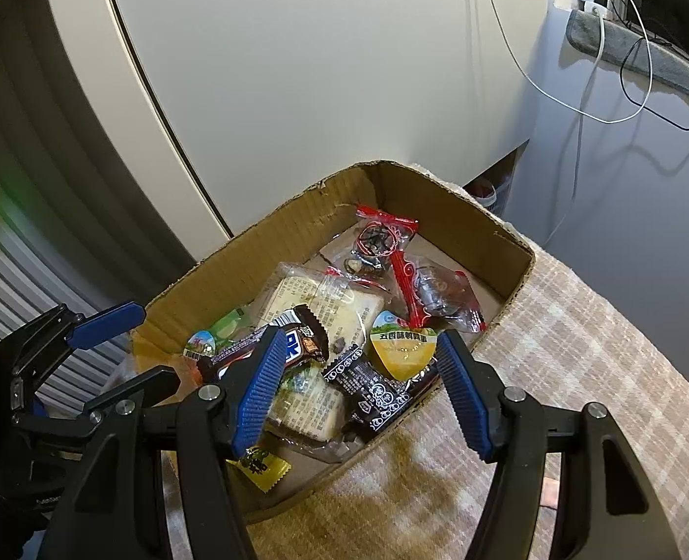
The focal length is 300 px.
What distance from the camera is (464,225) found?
0.218m

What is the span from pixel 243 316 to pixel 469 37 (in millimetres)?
433

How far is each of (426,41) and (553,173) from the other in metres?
0.461

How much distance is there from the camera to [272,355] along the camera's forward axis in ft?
0.324

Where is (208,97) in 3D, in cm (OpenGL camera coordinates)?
(-10.6, 13.6, -18.4)

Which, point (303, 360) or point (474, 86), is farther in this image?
point (474, 86)

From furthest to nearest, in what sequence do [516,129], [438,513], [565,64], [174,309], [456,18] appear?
[516,129]
[565,64]
[456,18]
[174,309]
[438,513]

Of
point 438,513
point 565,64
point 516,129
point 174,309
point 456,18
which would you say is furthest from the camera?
point 516,129

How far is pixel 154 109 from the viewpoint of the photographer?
0.158m

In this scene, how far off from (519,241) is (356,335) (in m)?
0.125

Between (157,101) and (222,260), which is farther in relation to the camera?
(222,260)

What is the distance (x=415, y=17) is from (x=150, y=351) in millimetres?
412

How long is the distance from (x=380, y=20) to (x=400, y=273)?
0.260 m

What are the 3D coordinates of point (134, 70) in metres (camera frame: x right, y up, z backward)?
(-0.144, 0.136, -0.129)

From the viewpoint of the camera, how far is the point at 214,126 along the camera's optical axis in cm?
20.2

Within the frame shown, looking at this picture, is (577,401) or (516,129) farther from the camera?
(516,129)

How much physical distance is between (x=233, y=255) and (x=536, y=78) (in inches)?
22.91

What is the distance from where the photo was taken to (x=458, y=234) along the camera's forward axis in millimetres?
229

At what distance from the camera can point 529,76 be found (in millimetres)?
386

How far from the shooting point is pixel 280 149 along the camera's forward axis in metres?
0.262

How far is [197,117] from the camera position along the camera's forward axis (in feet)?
0.615

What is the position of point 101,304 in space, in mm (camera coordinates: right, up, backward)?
(-370, -44, -352)

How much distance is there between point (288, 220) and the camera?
0.809 ft
